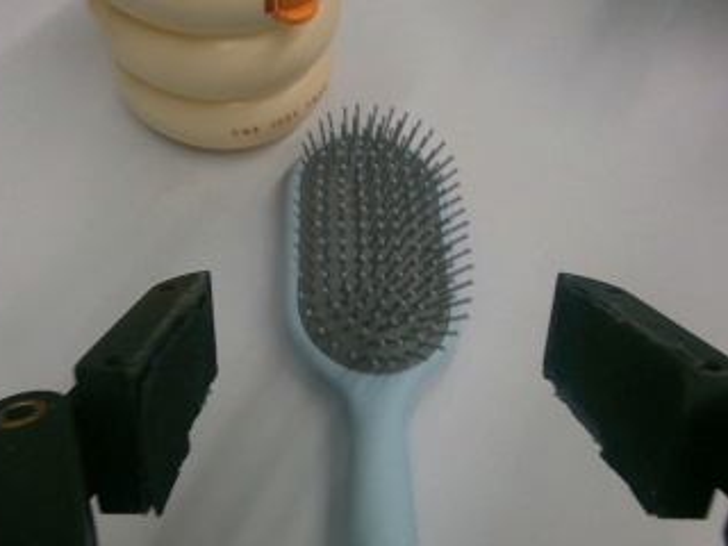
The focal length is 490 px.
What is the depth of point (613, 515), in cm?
19.0
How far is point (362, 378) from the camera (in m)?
0.182
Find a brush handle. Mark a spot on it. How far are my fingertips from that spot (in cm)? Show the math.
Where the fingertips would meet: pixel (383, 301), depth ≈ 11.2 cm
Brush handle: pixel (381, 485), depth ≈ 17.7 cm
Forward = object depth - fingertip depth = 17.7 - 11.2 = 6.5 cm
Right of the fingertips ≈ 0.5 cm
Down from the fingertips ≈ 7.0 cm
Straight-line distance = sqrt(forward^2 + right^2 + down^2) = sqrt(6.5^2 + 0.5^2 + 7.0^2) = 9.6 cm
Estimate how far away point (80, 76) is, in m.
0.244
